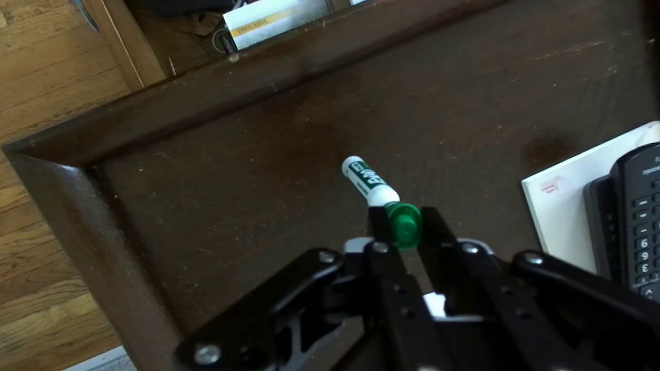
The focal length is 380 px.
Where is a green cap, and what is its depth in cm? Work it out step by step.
Position in the image: (406, 227)
Edges: (400, 202), (412, 248)
Apparent size = sqrt((412 - 400)**2 + (248 - 202)**2) = 48 px
Physical size ~ 2.0 cm
Distance from the camera = focal length * physical size / apparent size = 380 * 2.0 / 48 = 15.8 cm
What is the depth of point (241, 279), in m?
0.307
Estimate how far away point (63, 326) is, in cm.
100.2
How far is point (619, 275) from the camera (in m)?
0.298
